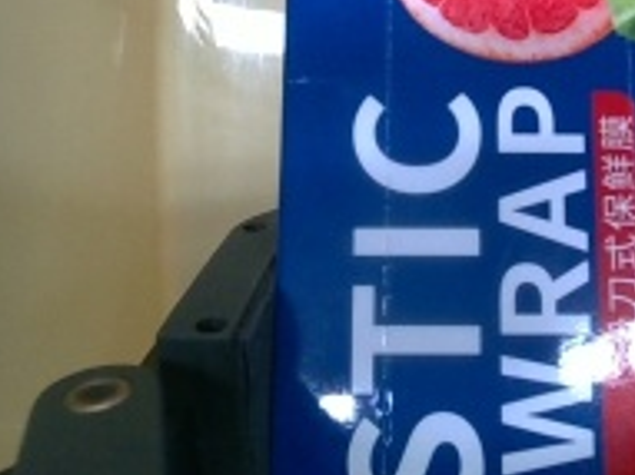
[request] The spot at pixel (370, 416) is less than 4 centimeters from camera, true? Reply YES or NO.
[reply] NO
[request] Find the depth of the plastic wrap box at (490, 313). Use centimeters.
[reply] roughly 7.9 centimeters
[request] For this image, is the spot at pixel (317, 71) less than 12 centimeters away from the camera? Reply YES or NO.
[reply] YES
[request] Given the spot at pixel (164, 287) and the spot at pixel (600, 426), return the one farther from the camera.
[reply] the spot at pixel (164, 287)
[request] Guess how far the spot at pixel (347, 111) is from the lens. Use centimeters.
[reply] roughly 8.3 centimeters
